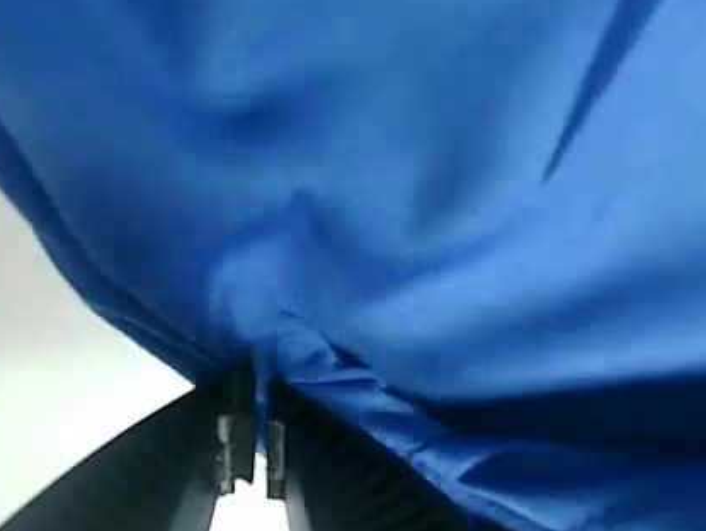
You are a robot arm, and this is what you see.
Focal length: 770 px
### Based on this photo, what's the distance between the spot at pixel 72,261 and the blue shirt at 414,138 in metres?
0.061 m

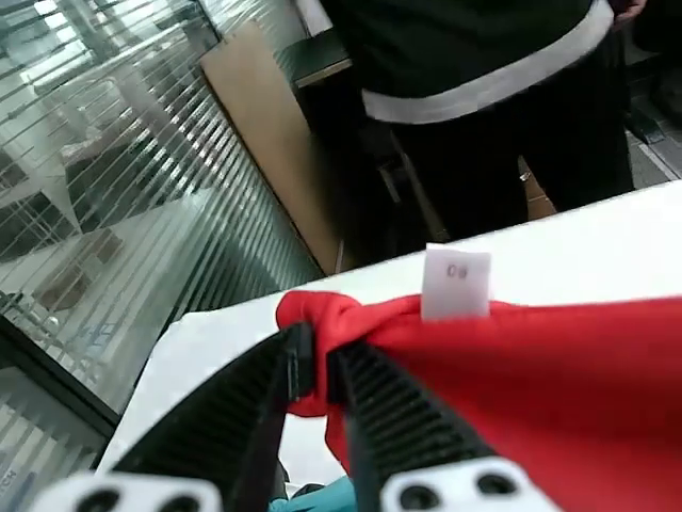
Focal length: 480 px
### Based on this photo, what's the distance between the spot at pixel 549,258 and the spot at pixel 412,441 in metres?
0.493 m

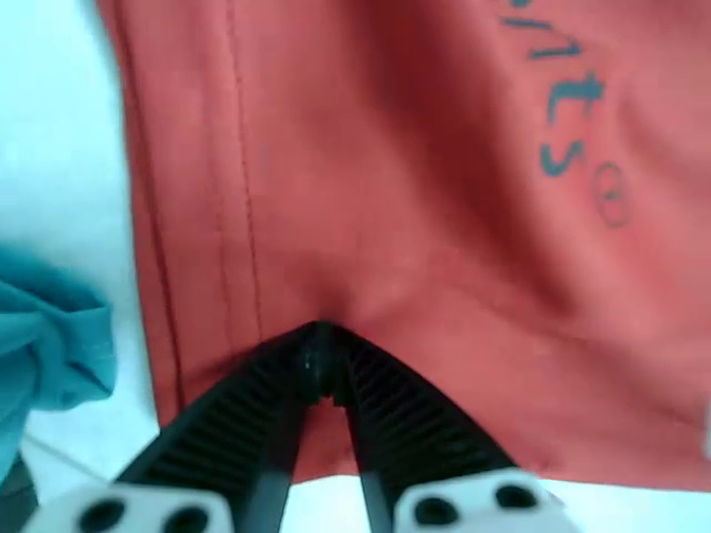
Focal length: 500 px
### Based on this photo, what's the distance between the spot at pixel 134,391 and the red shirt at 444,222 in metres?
0.083 m

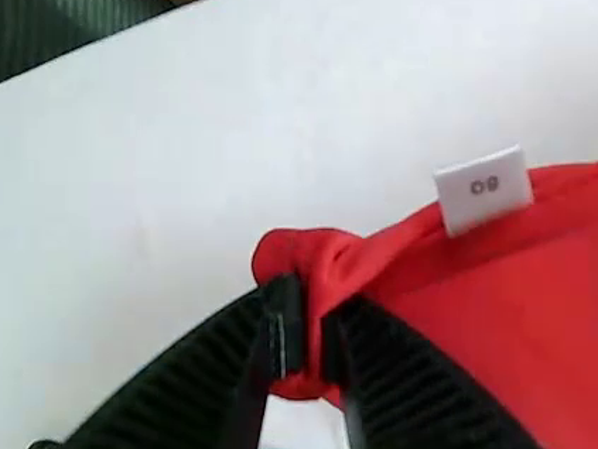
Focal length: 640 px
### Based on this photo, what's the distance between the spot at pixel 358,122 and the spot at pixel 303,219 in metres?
0.058 m

